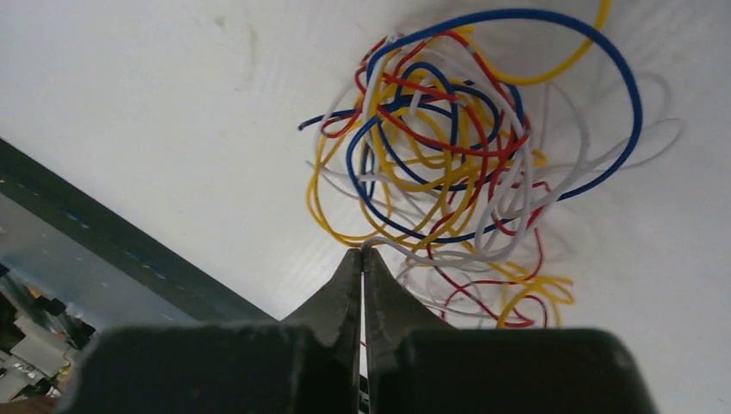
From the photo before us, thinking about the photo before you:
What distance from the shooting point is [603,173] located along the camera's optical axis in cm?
12.9

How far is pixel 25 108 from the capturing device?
265 millimetres

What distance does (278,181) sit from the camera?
0.205 metres

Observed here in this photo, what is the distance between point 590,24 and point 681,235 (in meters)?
0.087

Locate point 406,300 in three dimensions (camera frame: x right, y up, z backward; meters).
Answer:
(0.010, -0.023, -0.089)

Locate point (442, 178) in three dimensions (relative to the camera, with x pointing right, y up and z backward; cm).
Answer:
(3.1, 1.1, -14.4)

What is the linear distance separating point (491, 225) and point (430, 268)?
0.055 meters

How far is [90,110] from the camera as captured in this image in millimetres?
234

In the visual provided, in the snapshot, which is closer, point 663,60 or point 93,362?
point 93,362

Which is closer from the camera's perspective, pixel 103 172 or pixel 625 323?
pixel 625 323

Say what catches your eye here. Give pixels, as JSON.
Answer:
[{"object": "cables", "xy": [449, 165]}, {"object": "white wire", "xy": [405, 250]}]

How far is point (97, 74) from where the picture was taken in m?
0.207

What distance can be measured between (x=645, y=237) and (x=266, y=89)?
16.8cm

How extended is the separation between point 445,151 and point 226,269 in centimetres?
23.5

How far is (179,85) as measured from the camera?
0.613 ft

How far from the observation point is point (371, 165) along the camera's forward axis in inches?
6.60

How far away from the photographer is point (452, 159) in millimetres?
137

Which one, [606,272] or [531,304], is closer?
[606,272]
